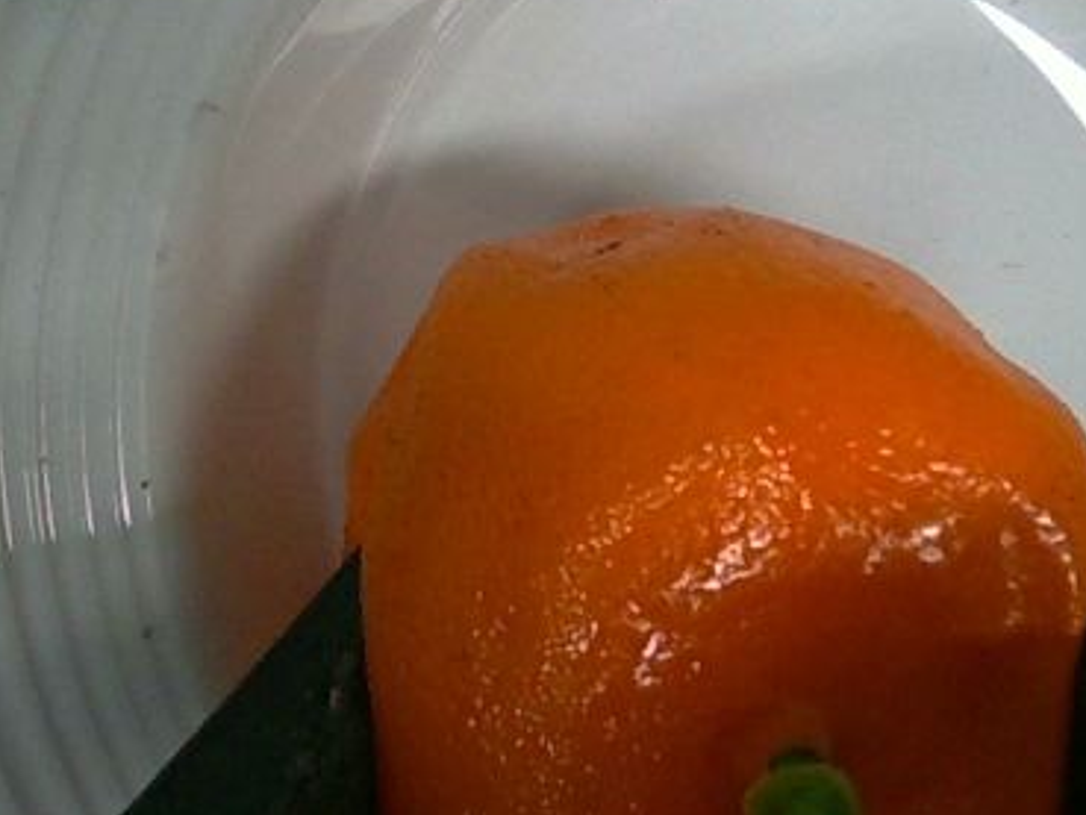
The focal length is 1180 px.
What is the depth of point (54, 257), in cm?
10.0
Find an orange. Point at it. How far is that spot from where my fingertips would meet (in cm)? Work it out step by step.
Where the fingertips would meet: at (720, 562), depth ≈ 10.2 cm
Orange: at (725, 536), depth ≈ 7.3 cm
Forward = object depth - fingertip depth = 7.3 - 10.2 = -2.9 cm
Right of the fingertips ≈ -0.3 cm
Down from the fingertips ≈ -0.7 cm
Total distance = √(forward² + right² + down²) = √((-2.9)² + (-0.3)² + (-0.7)²) = 3.0 cm
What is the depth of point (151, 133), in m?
0.104
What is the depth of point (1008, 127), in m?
0.151
